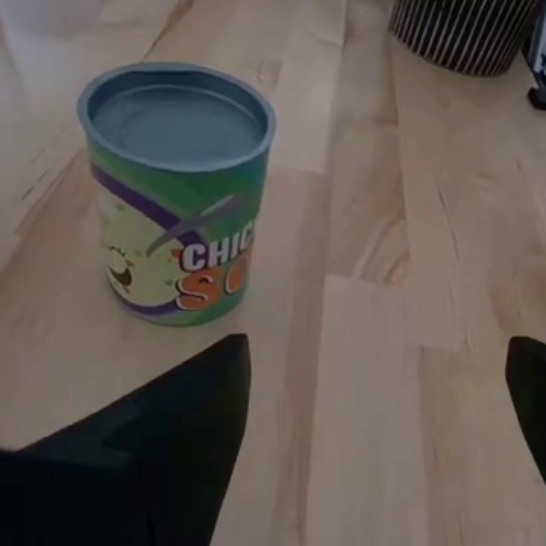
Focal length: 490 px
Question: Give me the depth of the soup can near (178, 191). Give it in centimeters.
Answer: about 15.7cm

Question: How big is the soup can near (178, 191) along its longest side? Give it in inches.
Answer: about 4.1in

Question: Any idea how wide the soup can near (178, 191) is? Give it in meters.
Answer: about 0.054m

